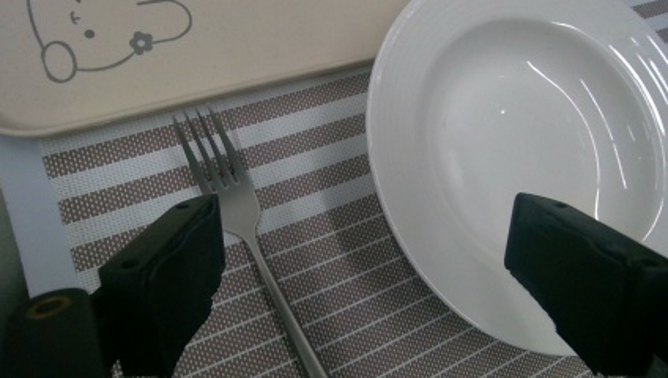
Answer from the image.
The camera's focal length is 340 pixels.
**I want to know how far the tray seen at x=237, y=54 is from the camera.**
0.184 m

**Compared with the fork seen at x=237, y=213, is the white plate seen at x=504, y=158 closer to the camera? Answer yes or no.**
no

**Any idea how far the fork seen at x=237, y=213 is from the tray seen at x=237, y=54?**
0.086 m

**Camera distance of the point at x=555, y=279?**
0.077 m

